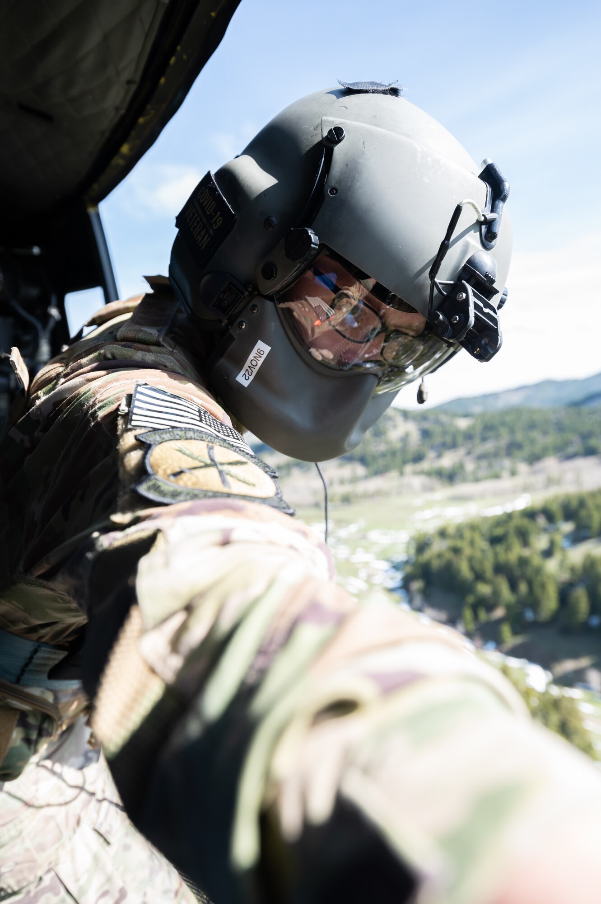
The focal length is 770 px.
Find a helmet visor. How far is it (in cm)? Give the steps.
Position in the image: (359, 324)
Endpoints: (292, 284), (433, 368)
Size in pixels = √((433 − 292)² + (368 − 284)²) = 164 px
True size ≈ 13.4 cm
Depth = focal length × true size ÷ size in pixels = 770 × 13.4 ÷ 164 = 62.9 cm
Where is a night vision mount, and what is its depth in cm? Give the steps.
Position in the image: (473, 279)
Endpoints: (466, 350), (489, 160)
Size in pixels = √((489 − 466)² + (350 − 160)²) = 191 px
True size ≈ 15.8 cm
Depth = focal length × true size ÷ size in pixels = 770 × 15.8 ÷ 191 = 63.7 cm
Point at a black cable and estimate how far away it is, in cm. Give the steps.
Position in the image: (325, 498)
Endpoints: (316, 462), (327, 541)
Size in pixels = √((327 − 316)² + (541 − 462)²) = 80 px
True size ≈ 8.4 cm
Depth = focal length × true size ÷ size in pixels = 770 × 8.4 ÷ 80 = 80.8 cm
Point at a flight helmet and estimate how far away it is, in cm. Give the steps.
Position in the image: (340, 264)
Endpoints: (243, 421), (432, 120)
Size in pixels = √((432 − 243)² + (421 − 120)²) = 355 px
True size ≈ 29.3 cm
Depth = focal length × true size ÷ size in pixels = 770 × 29.3 ÷ 355 = 63.6 cm
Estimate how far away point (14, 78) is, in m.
0.759
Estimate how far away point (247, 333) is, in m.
0.642
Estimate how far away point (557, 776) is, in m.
0.254
